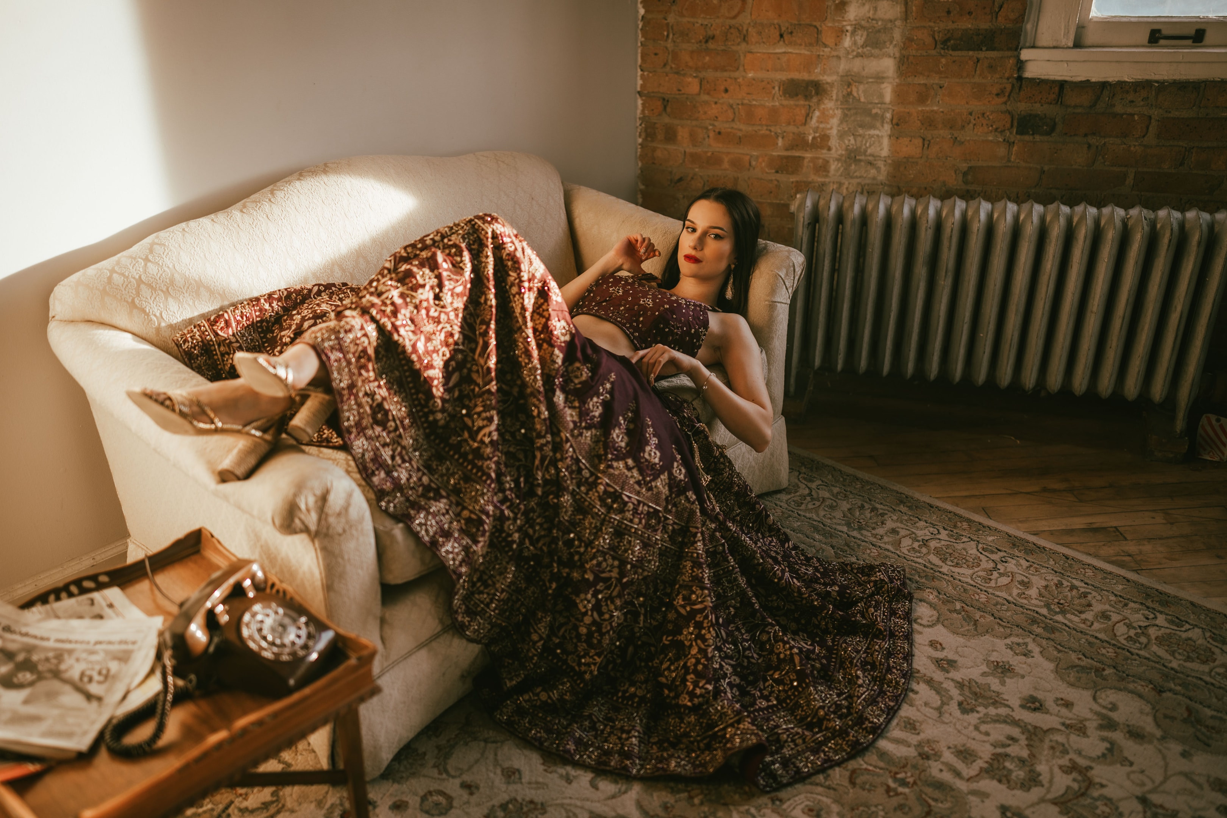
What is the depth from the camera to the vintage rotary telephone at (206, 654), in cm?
102.2
